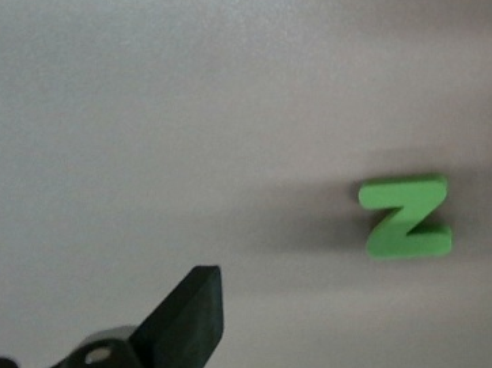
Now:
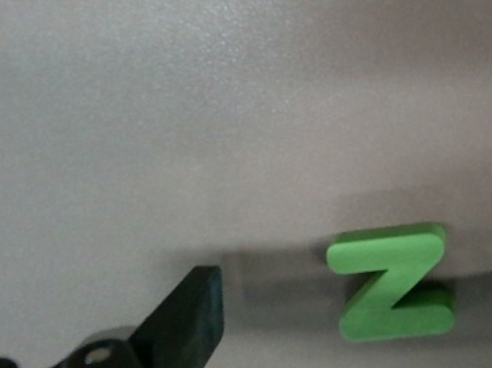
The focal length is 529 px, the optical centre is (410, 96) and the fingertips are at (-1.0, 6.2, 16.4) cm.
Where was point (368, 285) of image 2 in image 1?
[388, 217]
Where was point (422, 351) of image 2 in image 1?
[427, 268]
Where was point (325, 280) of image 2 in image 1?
[353, 208]
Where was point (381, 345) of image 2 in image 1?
[397, 262]
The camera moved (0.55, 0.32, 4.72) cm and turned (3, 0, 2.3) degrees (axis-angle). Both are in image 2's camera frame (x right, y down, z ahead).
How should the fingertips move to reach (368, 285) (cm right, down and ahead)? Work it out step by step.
Match in image 1: (388, 217)
Lens distortion: small
With the camera's turn undone = (388, 217) rotated by (-3, 0, -2.3) degrees = (393, 247)
Parallax in y = 247 - 285 = -38 px
Pixels from centre = 247 - 96 = 151 px
Depth = (focal length * move down - pixels from centre * move ahead) / parallax = (529 * 0.32 - 151 * 4.72) / (-38) = (169.28 - 712.72) / (-38) = -543.44 / (-38) = 14.3 cm
Right of the camera = (x - centre x) * depth / focal length = (368 - 410) * 14.3 / 529 = -1.1 cm
Down from the camera = (y - centre y) * depth / focal length = (285 - 96) * 14.3 / 529 = 5.1 cm
Offset = (right, down, depth) - fingertips = (-1.1, 5.1, 14.3) - (-1.0, 6.2, 16.4) = (-0.1, -1.1, -2.1) cm
Between the fingers? maybe
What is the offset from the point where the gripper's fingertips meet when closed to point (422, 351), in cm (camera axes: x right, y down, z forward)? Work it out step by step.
Match in image 1: (427, 268)
Lens distortion: small
With the camera's turn undone = (427, 268) rotated by (-3, 0, -2.3) degrees = (435, 298)
Parallax in y = 298 - 351 = -53 px
Pixels from centre = 298 - 96 = 202 px
Depth = (focal length * move down - pixels from centre * move ahead) / parallax = (529 * 0.32 - 202 * 4.72) / (-53) = (169.28 - 953.44) / (-53) = -784.16 / (-53) = 14.8 cm
Right of the camera = (x - centre x) * depth / focal length = (422 - 410) * 14.8 / 529 = 0.3 cm
Down from the camera = (y - centre y) * depth / focal length = (351 - 96) * 14.8 / 529 = 7.1 cm
Offset = (right, down, depth) - fingertips = (0.3, 7.1, 14.8) - (-1.0, 6.2, 16.4) = (1.3, 0.9, -1.6) cm
Between the fingers? yes
